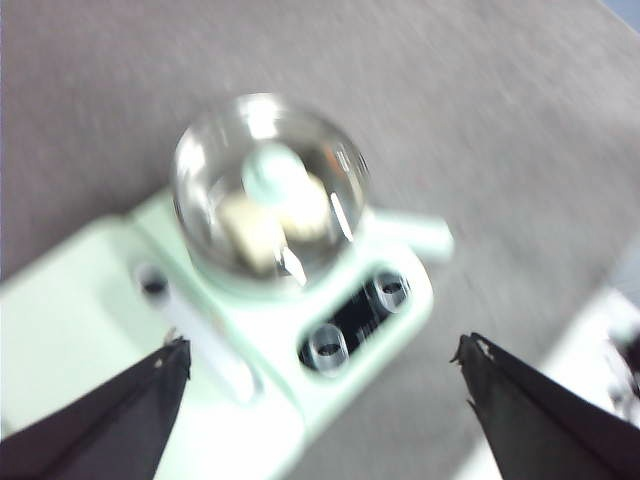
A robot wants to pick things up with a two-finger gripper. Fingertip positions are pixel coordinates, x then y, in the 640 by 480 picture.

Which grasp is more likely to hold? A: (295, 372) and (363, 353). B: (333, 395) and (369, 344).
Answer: A

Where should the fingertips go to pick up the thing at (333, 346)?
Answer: [[297, 359], [353, 339]]

